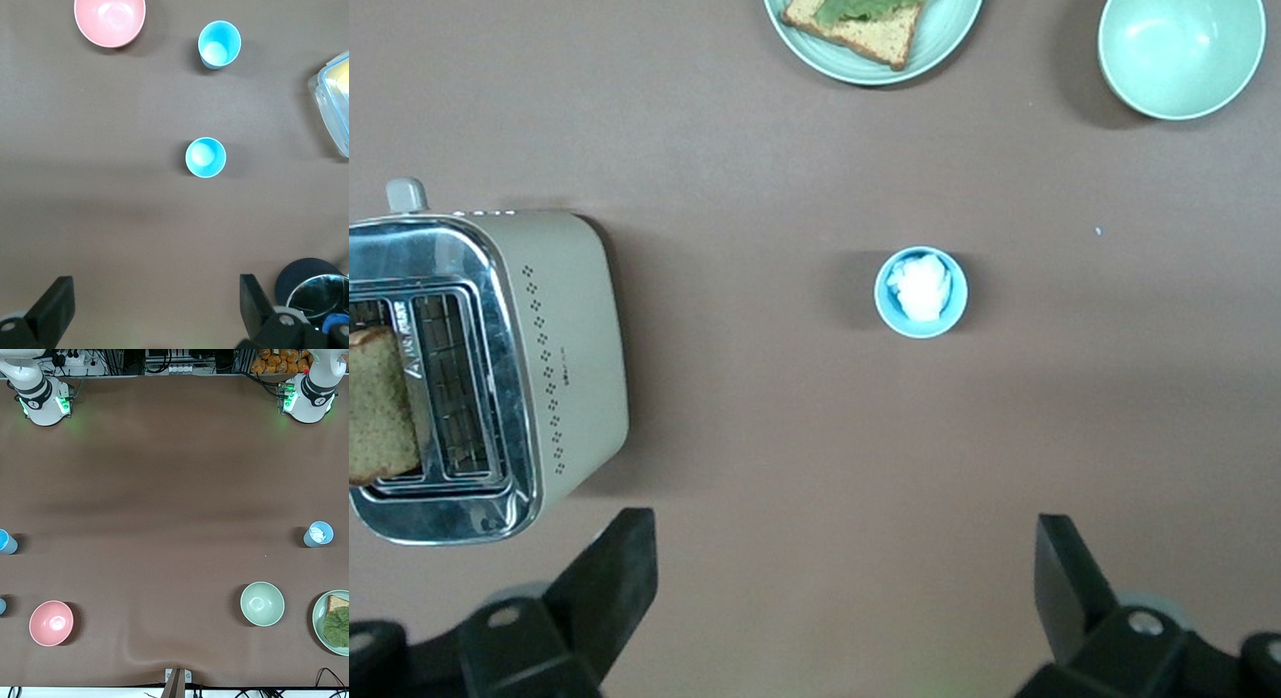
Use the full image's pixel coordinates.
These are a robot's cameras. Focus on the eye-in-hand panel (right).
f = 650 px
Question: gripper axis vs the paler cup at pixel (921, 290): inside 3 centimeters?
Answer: No

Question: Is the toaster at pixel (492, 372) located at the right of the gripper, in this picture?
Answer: No

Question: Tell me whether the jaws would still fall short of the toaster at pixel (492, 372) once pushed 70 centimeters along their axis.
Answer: No

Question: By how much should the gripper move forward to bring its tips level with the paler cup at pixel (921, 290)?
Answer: Approximately 16.9 inches

